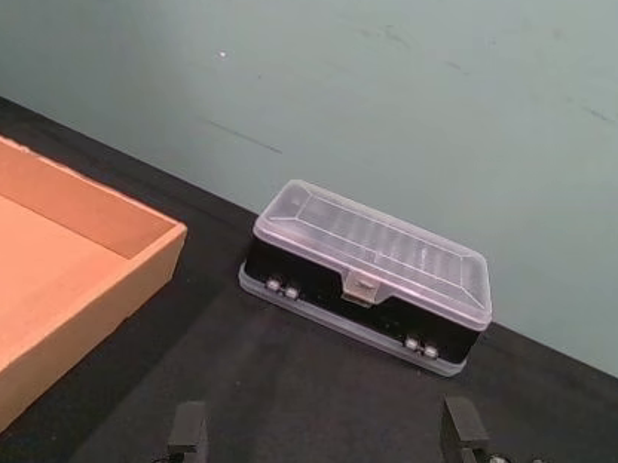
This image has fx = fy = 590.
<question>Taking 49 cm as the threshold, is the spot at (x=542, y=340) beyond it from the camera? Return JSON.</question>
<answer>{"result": true}</answer>
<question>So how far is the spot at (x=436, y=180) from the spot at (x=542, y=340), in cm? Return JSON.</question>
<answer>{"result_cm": 24.2}</answer>
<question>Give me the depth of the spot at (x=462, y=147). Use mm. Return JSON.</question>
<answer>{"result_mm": 671}</answer>
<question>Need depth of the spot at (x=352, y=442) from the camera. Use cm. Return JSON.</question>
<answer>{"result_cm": 30.3}</answer>
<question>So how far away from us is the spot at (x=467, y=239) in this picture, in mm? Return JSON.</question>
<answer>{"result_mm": 712}</answer>
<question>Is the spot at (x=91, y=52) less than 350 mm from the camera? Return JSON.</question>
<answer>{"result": false}</answer>
